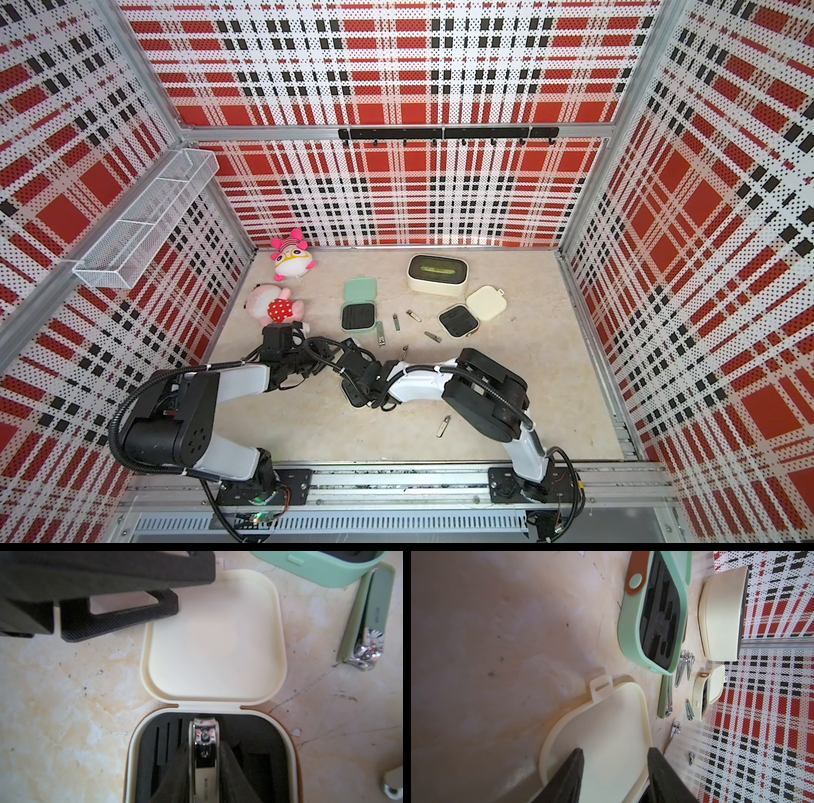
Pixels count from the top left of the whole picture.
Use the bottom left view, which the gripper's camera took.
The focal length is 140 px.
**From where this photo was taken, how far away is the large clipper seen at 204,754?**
3.6 in

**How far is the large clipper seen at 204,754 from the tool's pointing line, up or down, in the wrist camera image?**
0.2 in up

